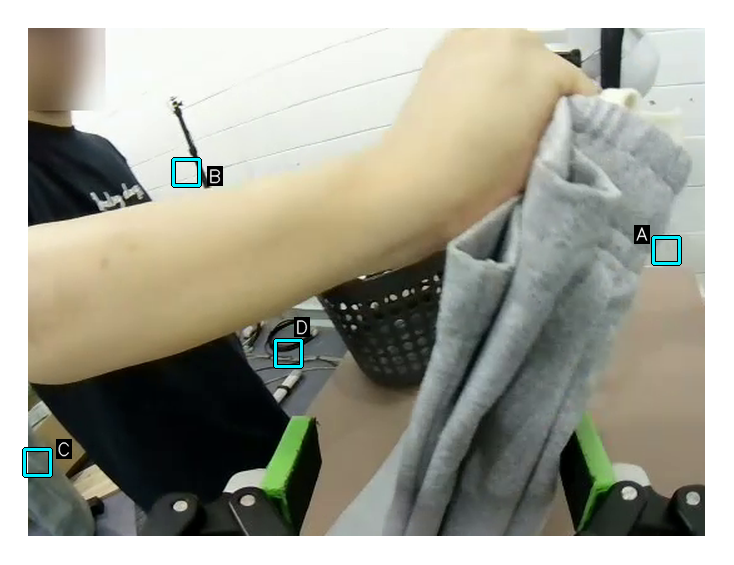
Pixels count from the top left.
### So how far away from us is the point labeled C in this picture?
4.4 ft.

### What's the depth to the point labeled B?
7.9 ft.

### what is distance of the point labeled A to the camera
5.1 ft.

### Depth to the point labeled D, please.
7.7 ft.

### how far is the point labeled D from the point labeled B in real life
3.9 ft.

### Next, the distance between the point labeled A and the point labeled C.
8.7 ft.

